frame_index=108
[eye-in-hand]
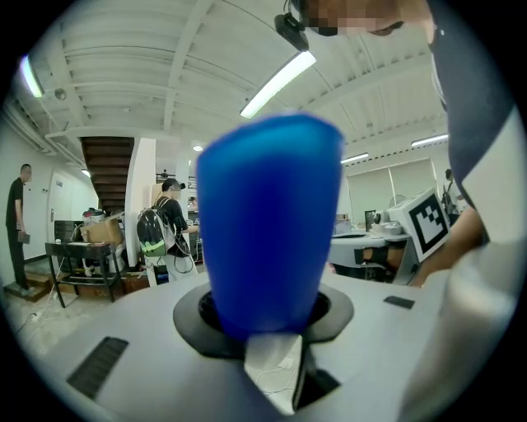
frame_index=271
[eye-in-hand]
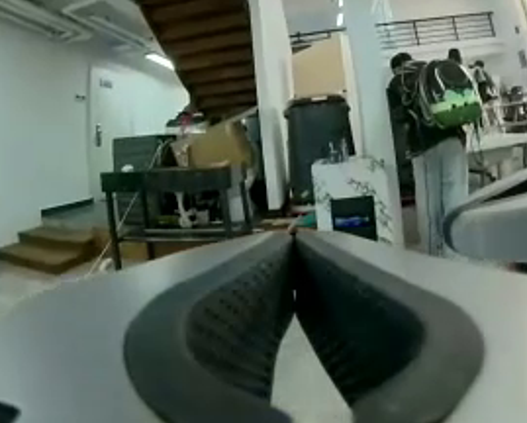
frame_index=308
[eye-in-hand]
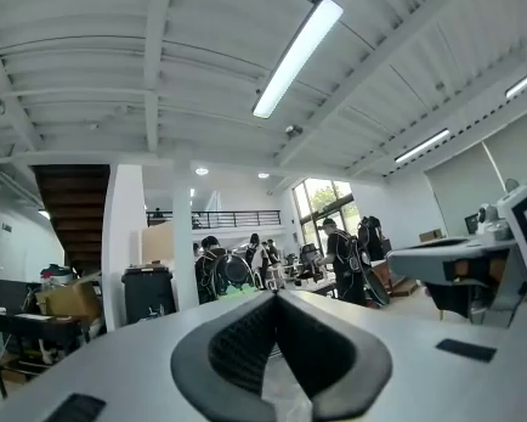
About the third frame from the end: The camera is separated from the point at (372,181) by 3.47 metres.
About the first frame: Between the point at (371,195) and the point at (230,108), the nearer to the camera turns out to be the point at (230,108).
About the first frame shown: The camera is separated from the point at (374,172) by 3.40 metres.
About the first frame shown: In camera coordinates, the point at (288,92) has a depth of 1.39 metres.
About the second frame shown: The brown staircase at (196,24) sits 2.88 metres from the camera.
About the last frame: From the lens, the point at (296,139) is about 2.41 metres away.
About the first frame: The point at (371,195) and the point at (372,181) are 0.53 metres apart.
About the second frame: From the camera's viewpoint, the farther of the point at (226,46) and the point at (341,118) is the point at (226,46).
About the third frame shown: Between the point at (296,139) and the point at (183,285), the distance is 2.29 metres.
